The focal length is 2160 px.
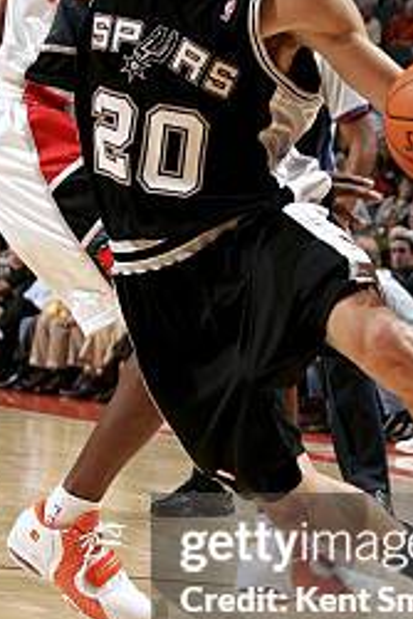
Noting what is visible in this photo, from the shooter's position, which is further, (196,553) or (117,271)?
(196,553)

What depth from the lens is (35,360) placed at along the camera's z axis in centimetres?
1467

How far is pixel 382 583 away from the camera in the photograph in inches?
217

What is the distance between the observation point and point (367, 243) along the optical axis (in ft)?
35.8

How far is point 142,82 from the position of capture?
4362 millimetres

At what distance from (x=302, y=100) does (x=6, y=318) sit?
447 inches

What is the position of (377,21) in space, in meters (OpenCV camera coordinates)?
(1.66, -2.80, 20.94)

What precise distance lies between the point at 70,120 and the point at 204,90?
131 centimetres

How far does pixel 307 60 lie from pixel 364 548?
1.07 meters

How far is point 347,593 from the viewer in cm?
547

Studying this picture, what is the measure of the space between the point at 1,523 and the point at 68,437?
382 centimetres

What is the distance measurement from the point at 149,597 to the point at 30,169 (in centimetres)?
115

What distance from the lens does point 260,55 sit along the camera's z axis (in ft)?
14.0

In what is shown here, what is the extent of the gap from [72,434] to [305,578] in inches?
220

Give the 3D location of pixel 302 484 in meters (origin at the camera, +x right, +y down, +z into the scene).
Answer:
(0.21, 0.37, 4.63)

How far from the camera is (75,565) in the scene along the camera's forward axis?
15.9 feet

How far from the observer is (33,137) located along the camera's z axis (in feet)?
18.4

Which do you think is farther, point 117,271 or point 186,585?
point 186,585

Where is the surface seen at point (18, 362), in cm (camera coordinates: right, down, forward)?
(-133, 38, 1528)

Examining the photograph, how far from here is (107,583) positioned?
4862 mm
